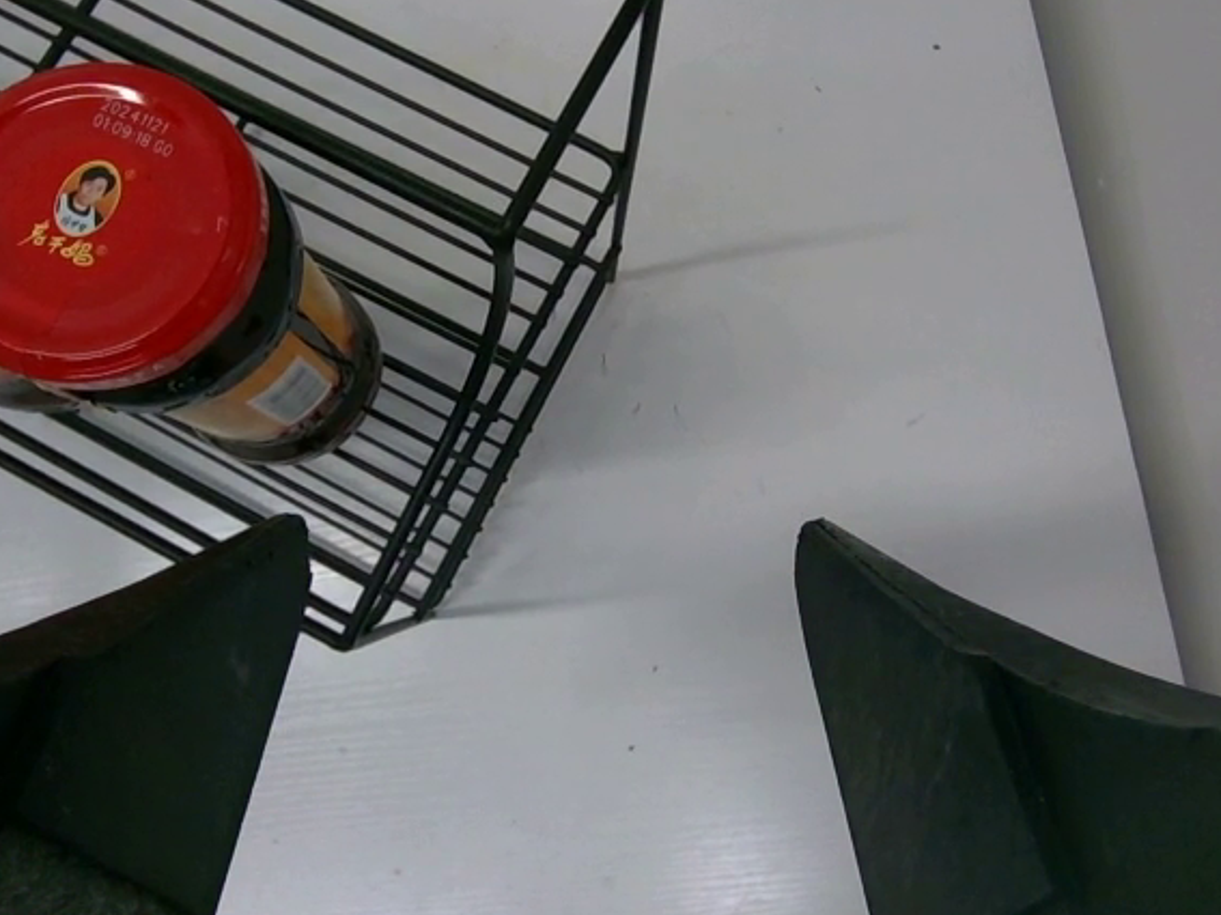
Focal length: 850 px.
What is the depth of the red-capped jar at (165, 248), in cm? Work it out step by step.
Actual span ~ 6.5 cm
Endpoints: (108, 406), (217, 109)
Apparent span = sqrt((217 - 108)**2 + (406 - 109)**2) = 316 px
Distance = focal length * actual span / apparent span = 850 * 6.5 / 316 = 17.5 cm
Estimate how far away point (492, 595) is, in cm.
42.2
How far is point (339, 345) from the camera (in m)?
0.24
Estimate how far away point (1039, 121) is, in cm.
46.2
